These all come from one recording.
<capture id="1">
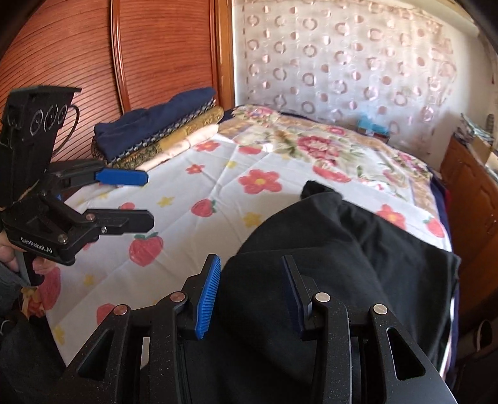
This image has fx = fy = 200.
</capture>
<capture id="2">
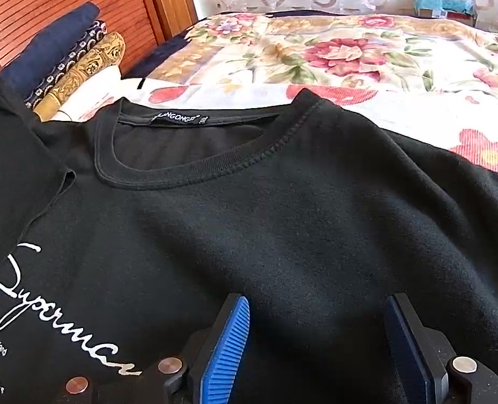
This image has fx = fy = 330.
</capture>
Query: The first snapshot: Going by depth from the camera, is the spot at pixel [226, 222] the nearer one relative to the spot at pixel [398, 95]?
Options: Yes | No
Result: Yes
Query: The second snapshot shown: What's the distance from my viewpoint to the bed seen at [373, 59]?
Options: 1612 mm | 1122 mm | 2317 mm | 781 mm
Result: 781 mm
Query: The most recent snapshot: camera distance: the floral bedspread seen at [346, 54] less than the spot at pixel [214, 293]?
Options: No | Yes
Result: No
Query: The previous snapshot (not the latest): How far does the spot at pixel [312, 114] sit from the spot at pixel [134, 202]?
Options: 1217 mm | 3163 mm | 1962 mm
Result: 1962 mm
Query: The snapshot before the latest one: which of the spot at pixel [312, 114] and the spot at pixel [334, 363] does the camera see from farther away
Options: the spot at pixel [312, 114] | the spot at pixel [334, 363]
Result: the spot at pixel [312, 114]
